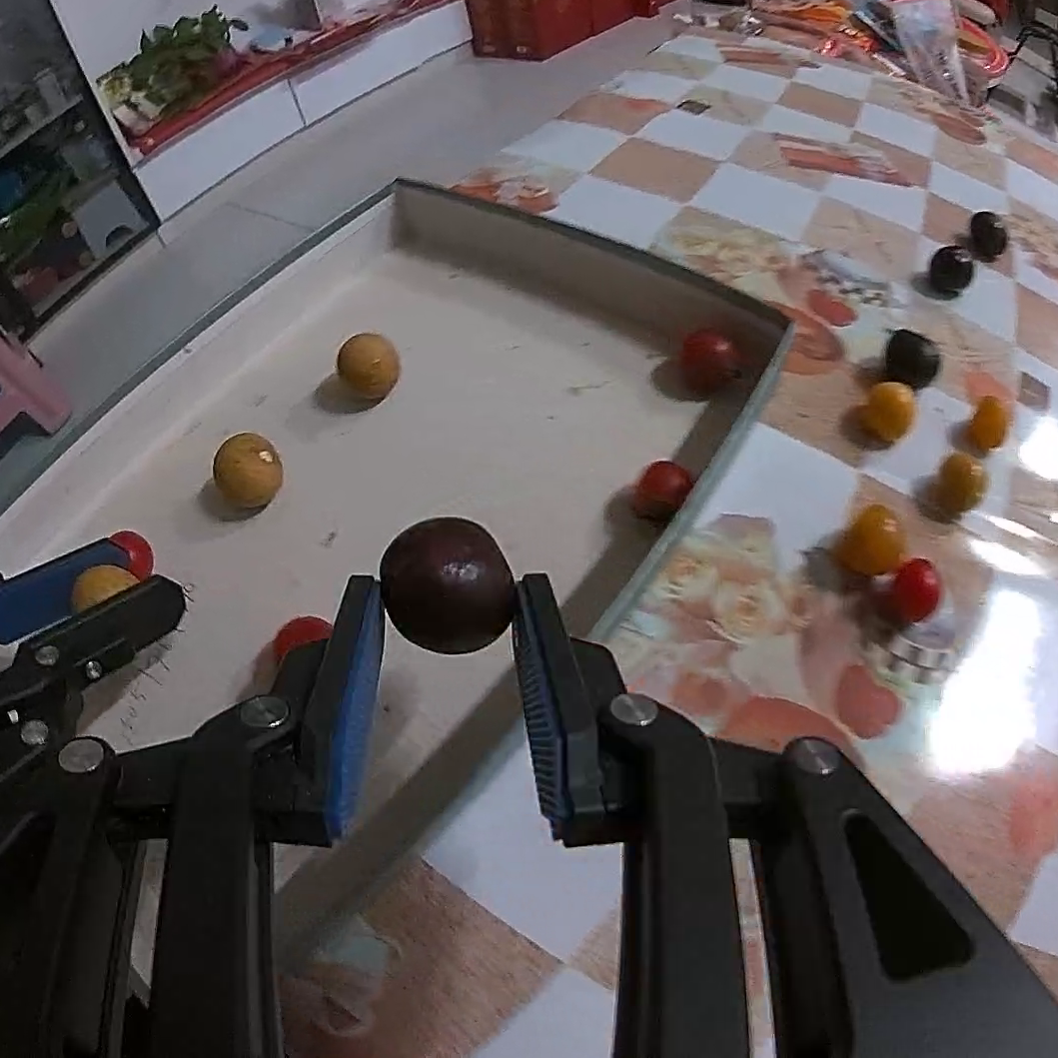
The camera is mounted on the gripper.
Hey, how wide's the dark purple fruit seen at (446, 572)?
2.5 cm
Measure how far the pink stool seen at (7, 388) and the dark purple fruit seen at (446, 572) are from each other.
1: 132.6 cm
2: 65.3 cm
1
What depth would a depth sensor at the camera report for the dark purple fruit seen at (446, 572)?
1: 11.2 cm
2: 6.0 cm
1
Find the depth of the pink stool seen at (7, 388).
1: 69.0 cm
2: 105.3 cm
2
